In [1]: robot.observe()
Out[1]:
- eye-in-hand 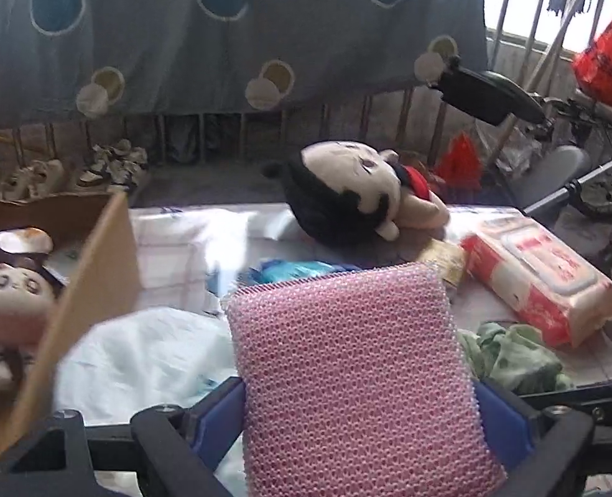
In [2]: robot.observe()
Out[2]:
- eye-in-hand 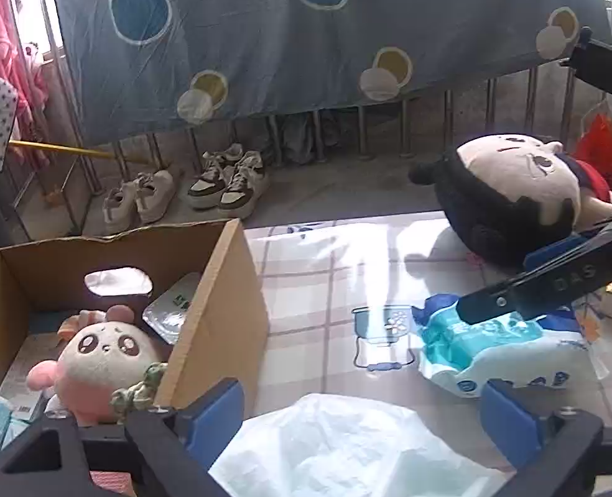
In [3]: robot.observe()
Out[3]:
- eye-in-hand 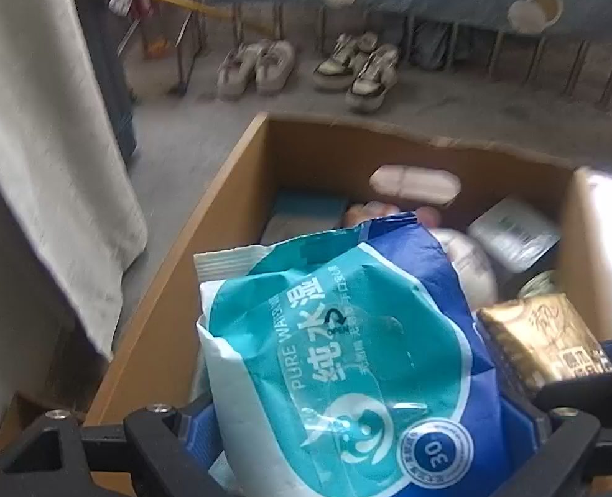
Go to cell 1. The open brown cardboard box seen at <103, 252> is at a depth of 39 cm.
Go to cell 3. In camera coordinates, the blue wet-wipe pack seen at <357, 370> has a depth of 11 cm.
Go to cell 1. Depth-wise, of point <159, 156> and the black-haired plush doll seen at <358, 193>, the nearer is the black-haired plush doll seen at <358, 193>.
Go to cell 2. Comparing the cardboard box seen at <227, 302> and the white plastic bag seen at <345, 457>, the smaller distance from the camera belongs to the white plastic bag.
